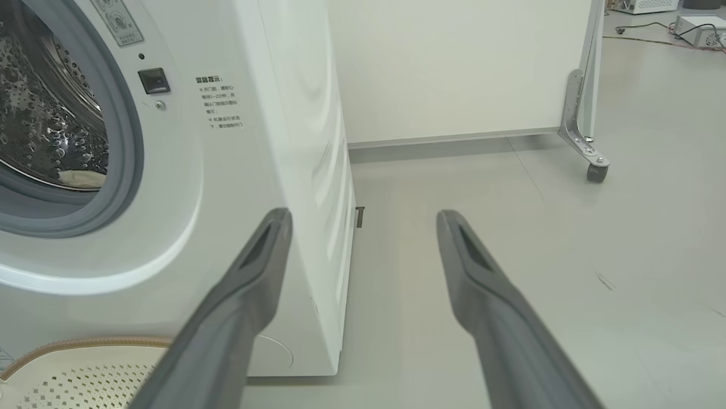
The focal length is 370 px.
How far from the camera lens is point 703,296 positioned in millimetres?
633

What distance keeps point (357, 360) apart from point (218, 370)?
590 mm

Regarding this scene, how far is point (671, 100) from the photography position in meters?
1.339

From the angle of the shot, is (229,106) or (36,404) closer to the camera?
(229,106)

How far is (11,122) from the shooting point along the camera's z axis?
449 mm

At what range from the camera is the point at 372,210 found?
3.216 feet

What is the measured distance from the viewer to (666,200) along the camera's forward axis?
863 mm

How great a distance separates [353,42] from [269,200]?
714 millimetres

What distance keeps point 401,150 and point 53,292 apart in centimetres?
102.7

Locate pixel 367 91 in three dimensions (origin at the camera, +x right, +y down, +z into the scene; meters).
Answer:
(0.008, -0.307, 1.019)

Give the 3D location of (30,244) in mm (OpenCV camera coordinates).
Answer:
(-422, 50, 441)

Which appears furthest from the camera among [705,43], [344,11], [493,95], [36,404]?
[705,43]

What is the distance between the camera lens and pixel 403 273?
2.521ft

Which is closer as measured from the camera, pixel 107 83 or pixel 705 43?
pixel 107 83

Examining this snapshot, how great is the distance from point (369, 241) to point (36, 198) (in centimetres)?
61.4

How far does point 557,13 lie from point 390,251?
2.313 feet

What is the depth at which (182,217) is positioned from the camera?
0.393m

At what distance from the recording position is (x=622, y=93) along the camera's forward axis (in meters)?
1.455

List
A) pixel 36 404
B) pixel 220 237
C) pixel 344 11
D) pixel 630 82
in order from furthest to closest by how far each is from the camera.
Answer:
pixel 630 82 > pixel 344 11 > pixel 36 404 > pixel 220 237

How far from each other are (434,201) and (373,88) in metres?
0.347

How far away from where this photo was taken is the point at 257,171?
35.1cm

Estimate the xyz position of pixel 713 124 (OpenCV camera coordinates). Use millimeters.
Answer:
(1079, -247, 1147)

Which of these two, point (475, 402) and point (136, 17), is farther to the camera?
point (475, 402)
